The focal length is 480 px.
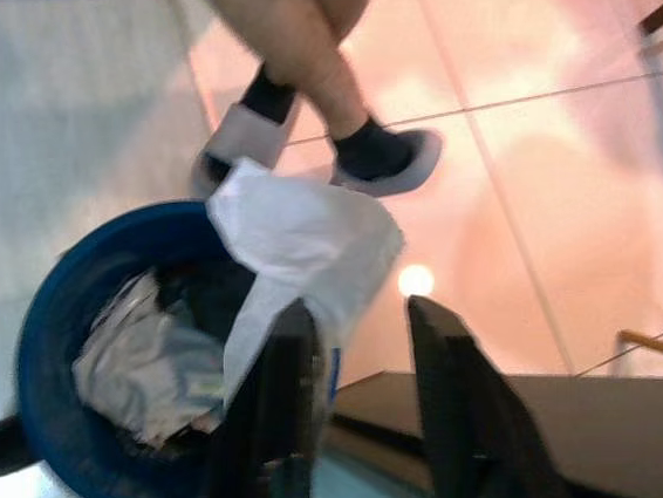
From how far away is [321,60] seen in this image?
496 millimetres

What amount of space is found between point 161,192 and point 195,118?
150 millimetres

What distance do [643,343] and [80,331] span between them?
3.260 feet

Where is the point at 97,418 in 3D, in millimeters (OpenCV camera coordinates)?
(-268, 195, 537)

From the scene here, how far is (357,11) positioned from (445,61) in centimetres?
61.7

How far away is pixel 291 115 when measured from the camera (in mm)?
717

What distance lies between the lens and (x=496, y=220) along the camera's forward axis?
95.5 cm

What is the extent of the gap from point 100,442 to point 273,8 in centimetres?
48.9

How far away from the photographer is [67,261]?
0.445 m

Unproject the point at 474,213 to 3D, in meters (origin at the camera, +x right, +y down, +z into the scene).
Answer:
(0.285, -0.070, 0.946)

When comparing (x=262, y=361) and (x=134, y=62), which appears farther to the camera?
(x=134, y=62)

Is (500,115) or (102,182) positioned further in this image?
(500,115)

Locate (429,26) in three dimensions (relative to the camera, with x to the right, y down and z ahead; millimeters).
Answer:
(222, -507, 1075)

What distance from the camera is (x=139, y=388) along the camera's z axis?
54.5 centimetres

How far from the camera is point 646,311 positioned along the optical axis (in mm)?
987

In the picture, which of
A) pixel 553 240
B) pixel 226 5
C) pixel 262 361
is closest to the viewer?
pixel 262 361

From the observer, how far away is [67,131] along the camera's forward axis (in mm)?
732

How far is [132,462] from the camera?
53.0 cm

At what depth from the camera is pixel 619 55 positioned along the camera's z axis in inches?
49.19

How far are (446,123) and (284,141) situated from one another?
0.431 metres

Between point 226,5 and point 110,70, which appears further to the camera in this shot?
point 110,70

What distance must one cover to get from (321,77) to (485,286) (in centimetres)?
55.5

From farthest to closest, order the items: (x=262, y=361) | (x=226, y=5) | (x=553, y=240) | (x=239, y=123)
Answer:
(x=553, y=240) → (x=239, y=123) → (x=226, y=5) → (x=262, y=361)
